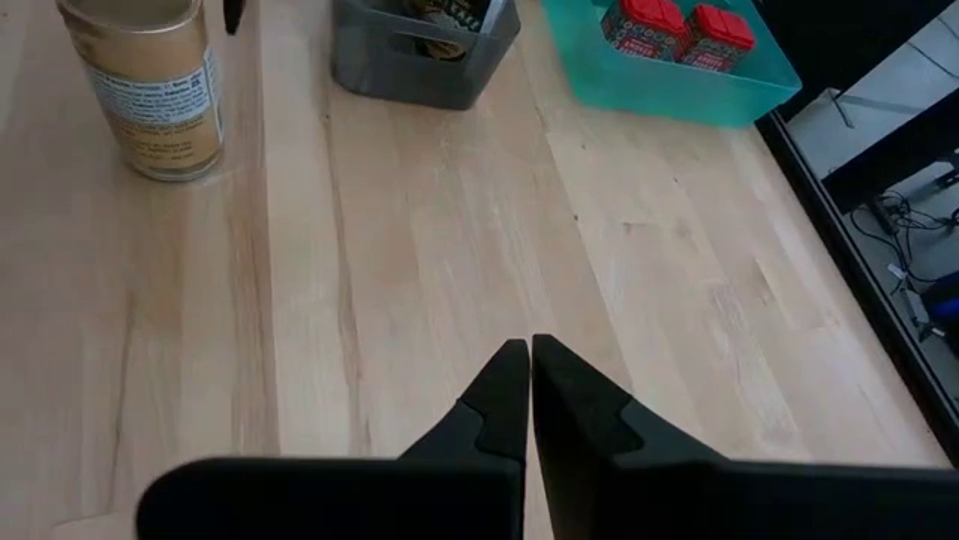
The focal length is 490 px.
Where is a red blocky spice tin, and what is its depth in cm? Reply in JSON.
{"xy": [721, 39], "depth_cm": 48.8}
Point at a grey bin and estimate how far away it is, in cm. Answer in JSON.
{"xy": [381, 69], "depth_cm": 36.7}
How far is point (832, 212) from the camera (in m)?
0.512
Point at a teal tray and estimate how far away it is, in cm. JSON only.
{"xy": [640, 84], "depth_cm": 47.0}
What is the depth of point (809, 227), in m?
0.517
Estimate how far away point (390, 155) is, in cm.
37.1
